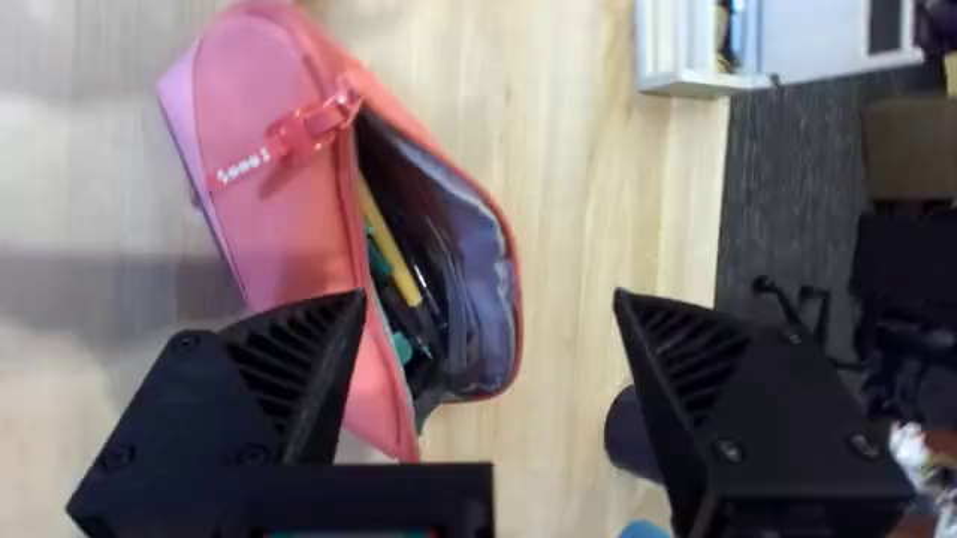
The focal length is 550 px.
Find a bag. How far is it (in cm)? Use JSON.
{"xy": [307, 150], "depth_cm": 21.8}
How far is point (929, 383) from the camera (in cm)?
174.5
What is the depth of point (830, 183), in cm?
252.3
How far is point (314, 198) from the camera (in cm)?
22.8
